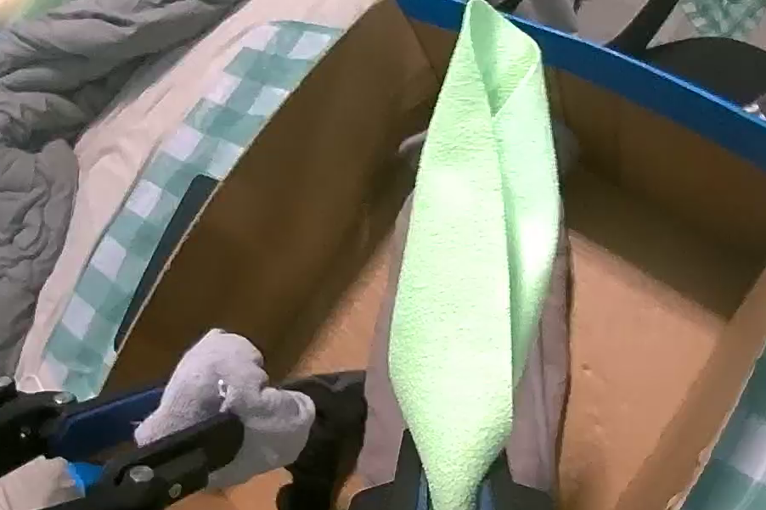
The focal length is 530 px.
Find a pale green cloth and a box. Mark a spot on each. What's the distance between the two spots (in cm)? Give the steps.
Pale green cloth: at (481, 243), depth ≈ 10.3 cm
Box: at (693, 205), depth ≈ 24.5 cm
Difference in the image plane ≈ 12.8 cm
Depth difference = 24.5 - 10.3 = 14.2 cm
Distance = √(difference in the image plane² + depth difference²) = √(12.8² + 14.2²) = 19.1 cm
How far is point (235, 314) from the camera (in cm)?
27.9
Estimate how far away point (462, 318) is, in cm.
10.3
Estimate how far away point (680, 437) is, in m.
0.195
